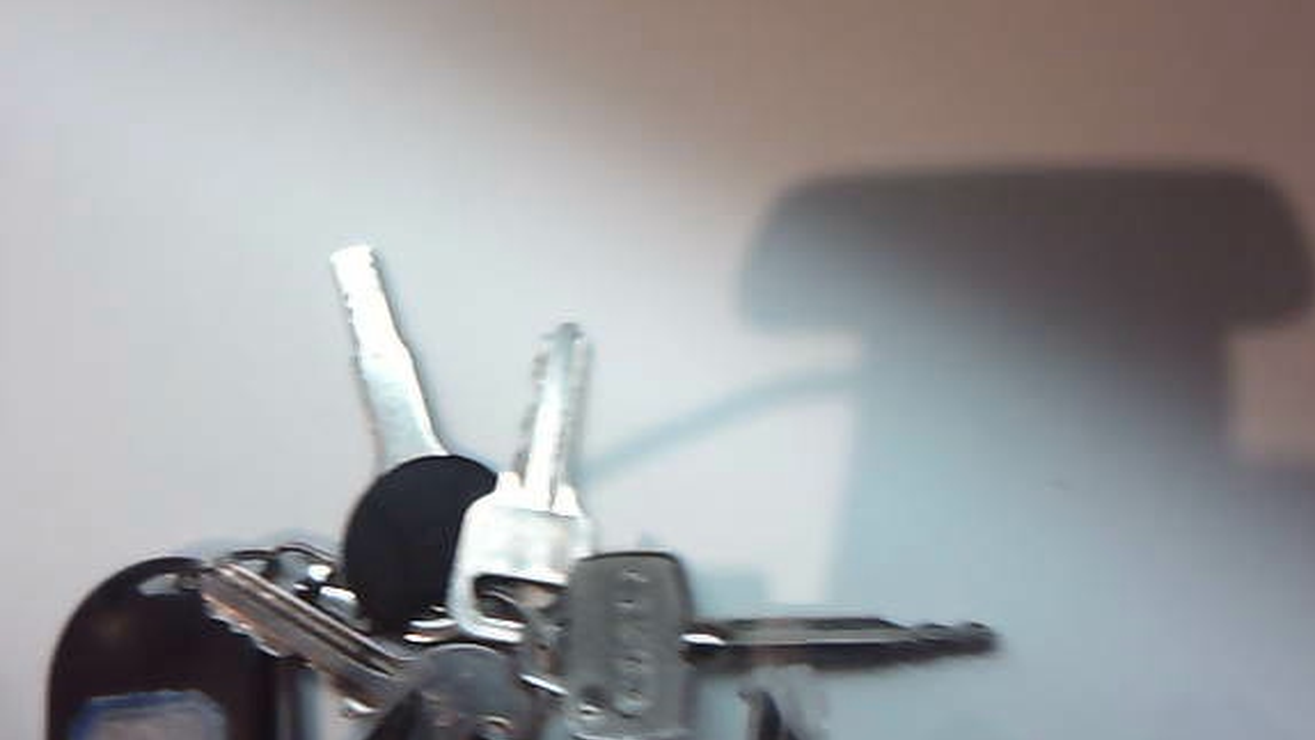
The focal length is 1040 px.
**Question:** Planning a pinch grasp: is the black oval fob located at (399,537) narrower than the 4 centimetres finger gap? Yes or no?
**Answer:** yes

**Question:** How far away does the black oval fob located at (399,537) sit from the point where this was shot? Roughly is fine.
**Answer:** Its depth is about 16 centimetres.

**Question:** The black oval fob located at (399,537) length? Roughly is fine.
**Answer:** 3 centimetres end to end.

